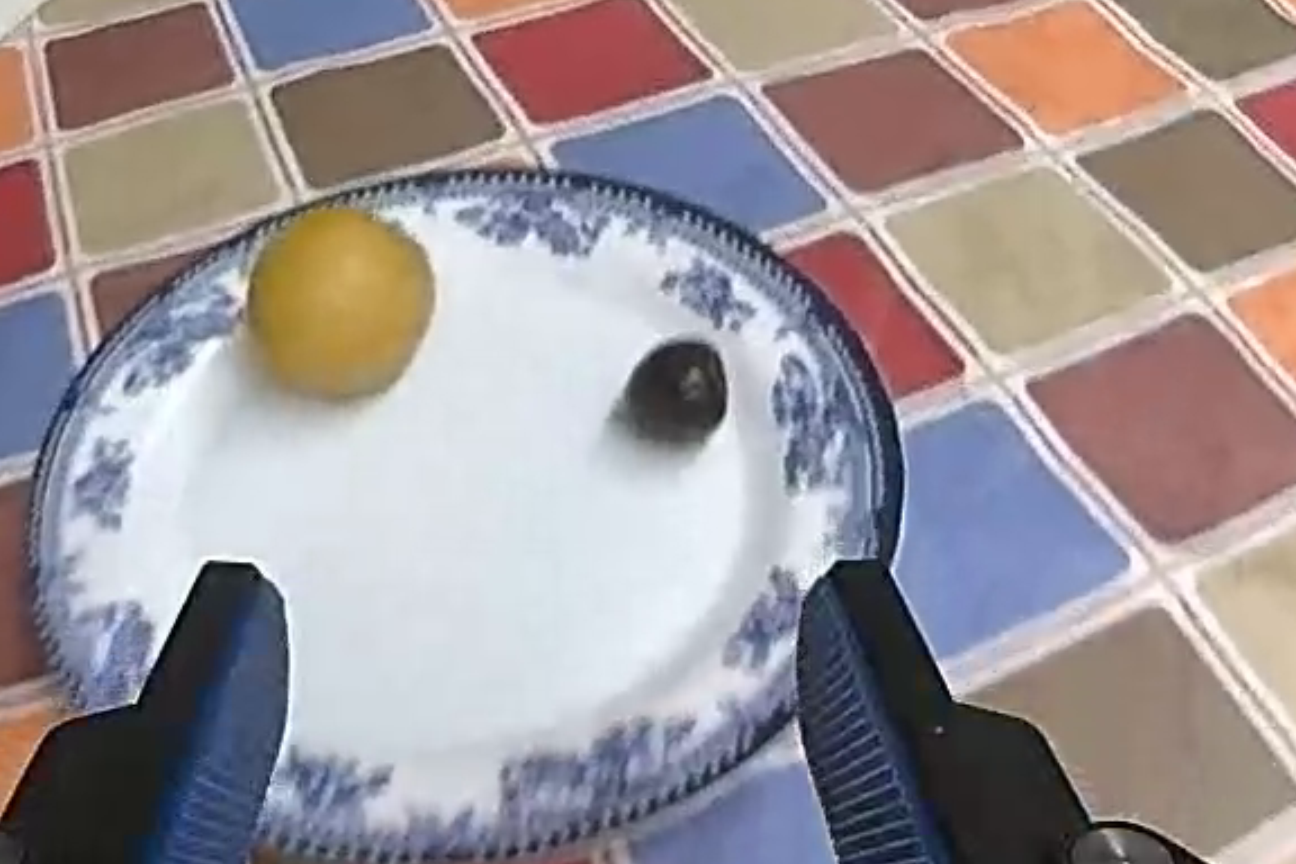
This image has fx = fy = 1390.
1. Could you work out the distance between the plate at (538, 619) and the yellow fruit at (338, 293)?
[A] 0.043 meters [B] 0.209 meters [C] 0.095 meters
C
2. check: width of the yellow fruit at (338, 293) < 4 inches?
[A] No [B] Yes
B
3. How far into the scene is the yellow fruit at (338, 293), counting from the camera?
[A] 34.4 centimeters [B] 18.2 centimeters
A
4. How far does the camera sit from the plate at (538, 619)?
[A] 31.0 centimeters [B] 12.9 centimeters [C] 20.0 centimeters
A
